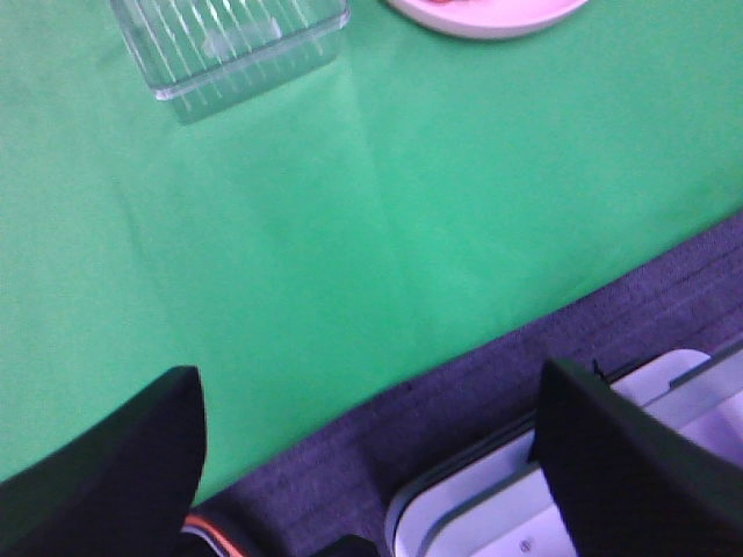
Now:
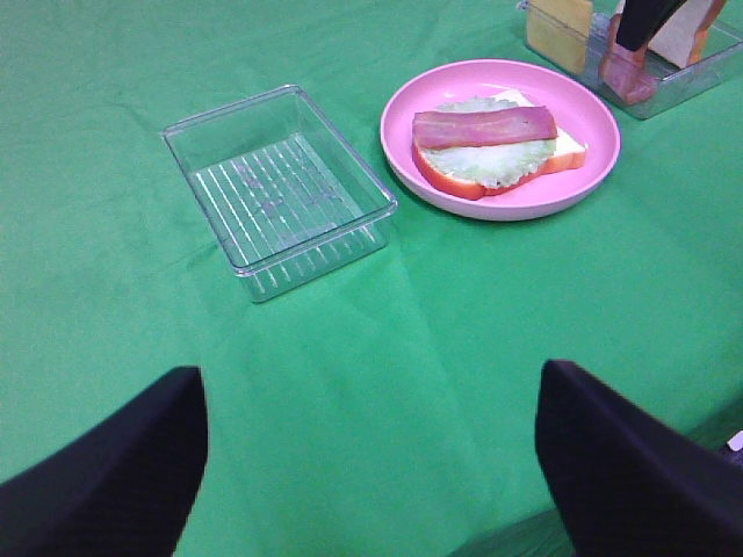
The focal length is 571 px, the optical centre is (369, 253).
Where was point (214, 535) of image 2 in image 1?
[148, 367]
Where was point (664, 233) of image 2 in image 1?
[646, 66]
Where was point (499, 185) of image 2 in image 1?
out of view
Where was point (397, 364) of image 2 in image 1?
[338, 205]
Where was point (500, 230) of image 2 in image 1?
[469, 47]
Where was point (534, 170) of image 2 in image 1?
out of view
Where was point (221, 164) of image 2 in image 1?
out of view
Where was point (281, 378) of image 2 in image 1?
[213, 213]
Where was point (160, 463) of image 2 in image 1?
on the gripper
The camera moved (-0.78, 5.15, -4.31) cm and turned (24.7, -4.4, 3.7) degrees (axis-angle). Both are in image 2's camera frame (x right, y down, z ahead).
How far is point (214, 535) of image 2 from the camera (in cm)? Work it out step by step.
Same point in image 1: (148, 367)
Lens distortion: small
With the camera's turn undone = (148, 367) rotated by (-24.7, 4.4, -3.7) degrees = (175, 676)
Disparity in y = 676 - 535 = 141 px
Pixels from centre = 676 - 253 = 423 px
Depth = (focal length × move down - pixels from centre × move ahead) / disparity = (571 × 5.15 - 423 × (-4.31)) / 141 = (2940.65 - (-1823.13)) / 141 = 4763.78 / 141 = 33.8 cm
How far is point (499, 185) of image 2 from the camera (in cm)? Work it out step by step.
Same point in image 1: out of view, so can't triangulate
Depth ≈ 48.3 cm
